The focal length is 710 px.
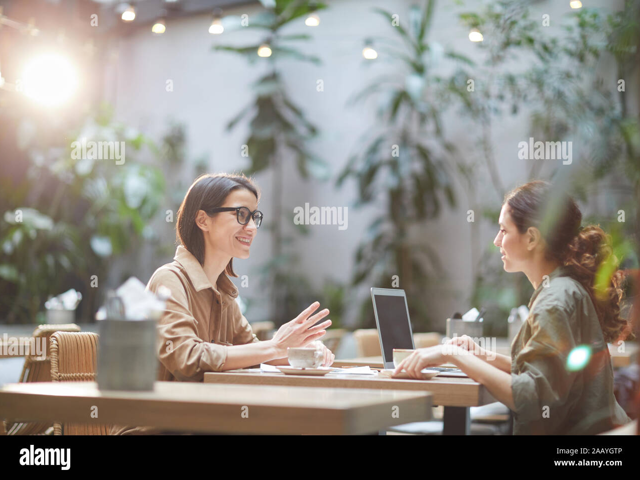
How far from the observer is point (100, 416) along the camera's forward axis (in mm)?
1332

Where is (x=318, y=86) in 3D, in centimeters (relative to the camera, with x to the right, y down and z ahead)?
(-1, -167, 772)

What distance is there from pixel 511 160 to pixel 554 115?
3.30ft

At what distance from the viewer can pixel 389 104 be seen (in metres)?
6.36

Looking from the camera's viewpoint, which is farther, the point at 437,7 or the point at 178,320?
the point at 437,7

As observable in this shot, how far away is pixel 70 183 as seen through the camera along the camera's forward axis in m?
7.21

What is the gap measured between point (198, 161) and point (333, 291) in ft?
7.29

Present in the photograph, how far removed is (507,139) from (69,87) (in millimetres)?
4461

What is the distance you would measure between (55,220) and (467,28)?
4535mm

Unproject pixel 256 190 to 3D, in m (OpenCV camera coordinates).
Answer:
(-0.22, -0.17, 2.43)

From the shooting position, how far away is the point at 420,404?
57.5 inches

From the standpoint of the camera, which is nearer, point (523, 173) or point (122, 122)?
point (523, 173)

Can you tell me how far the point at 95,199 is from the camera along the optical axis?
24.2ft

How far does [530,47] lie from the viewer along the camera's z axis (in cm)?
541

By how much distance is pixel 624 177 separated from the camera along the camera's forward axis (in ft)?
16.3

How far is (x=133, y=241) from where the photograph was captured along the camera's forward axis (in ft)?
25.8

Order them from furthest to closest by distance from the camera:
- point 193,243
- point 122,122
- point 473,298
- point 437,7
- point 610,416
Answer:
point 122,122, point 437,7, point 473,298, point 193,243, point 610,416

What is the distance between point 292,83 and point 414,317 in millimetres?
3094

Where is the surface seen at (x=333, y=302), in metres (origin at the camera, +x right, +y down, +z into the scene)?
(0.13, 0.62, 7.02)

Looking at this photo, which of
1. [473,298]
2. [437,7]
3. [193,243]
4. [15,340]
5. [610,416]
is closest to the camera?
[610,416]

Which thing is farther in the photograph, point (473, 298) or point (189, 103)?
point (189, 103)

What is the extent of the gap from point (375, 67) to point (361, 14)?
0.61 m

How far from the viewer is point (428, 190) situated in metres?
6.41
